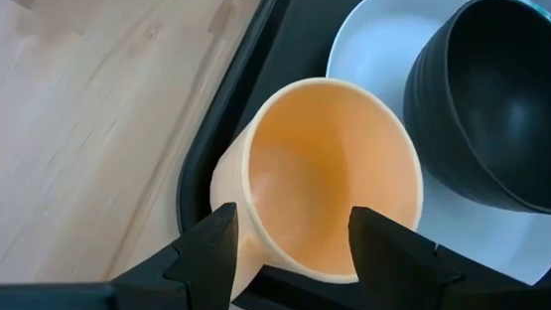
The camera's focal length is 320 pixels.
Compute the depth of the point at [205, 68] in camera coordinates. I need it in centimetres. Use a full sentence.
The point at [205, 68] has a depth from the camera of 22.5 centimetres.
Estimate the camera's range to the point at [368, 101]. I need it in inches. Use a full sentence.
From the viewpoint of this photo, the point at [368, 101] is 6.0 inches away.
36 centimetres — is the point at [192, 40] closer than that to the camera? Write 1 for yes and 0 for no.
1
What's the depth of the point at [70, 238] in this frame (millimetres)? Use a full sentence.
In this image, the depth of the point at [70, 238] is roughly 173 millimetres.
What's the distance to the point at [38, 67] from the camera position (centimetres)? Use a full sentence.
The point at [38, 67] has a depth from the camera of 18.6 centimetres.
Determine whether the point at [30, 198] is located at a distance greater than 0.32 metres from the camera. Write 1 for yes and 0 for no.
0
